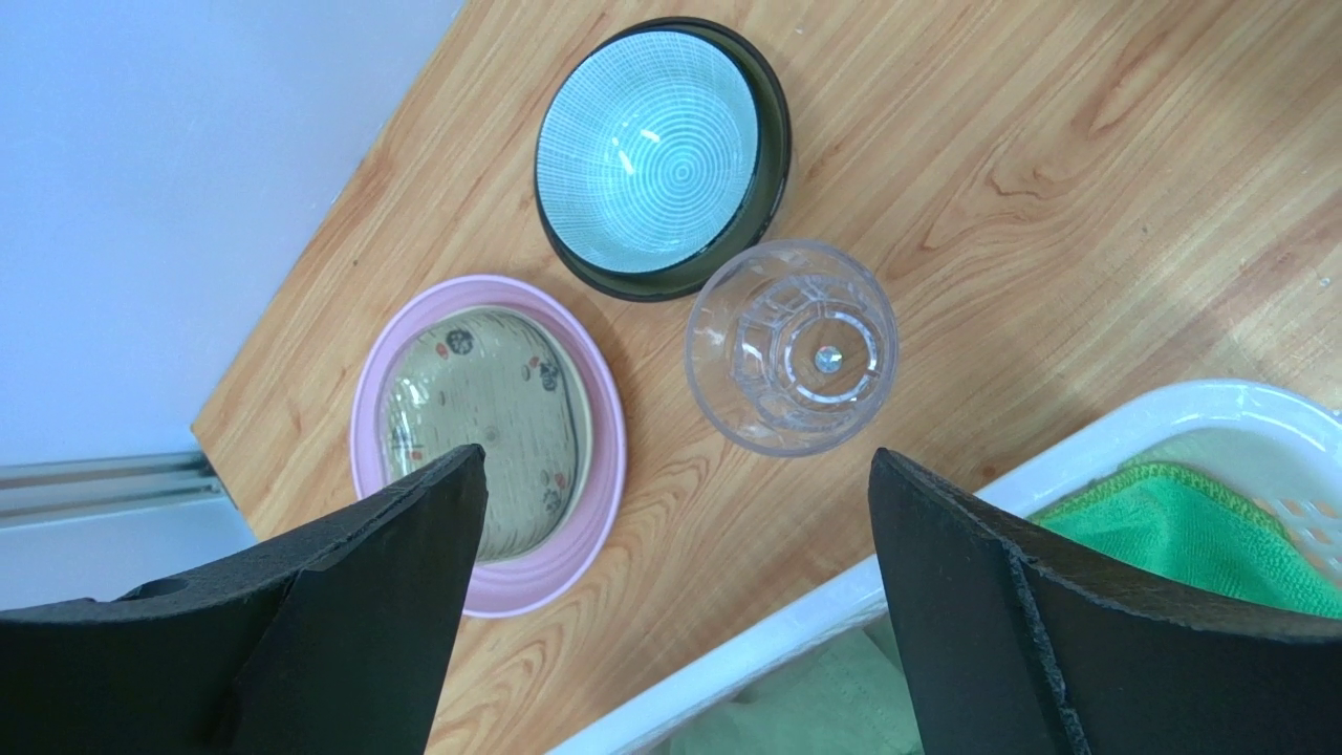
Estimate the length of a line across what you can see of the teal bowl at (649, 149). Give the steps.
Physical size ≈ 12.6 cm
Edges: (553, 247), (770, 67)
Size in pixels = sqrt((770 - 553)^2 + (247 - 67)^2) = 282 px
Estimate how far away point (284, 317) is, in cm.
50.4
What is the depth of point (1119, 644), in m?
0.06
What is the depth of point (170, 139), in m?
0.38
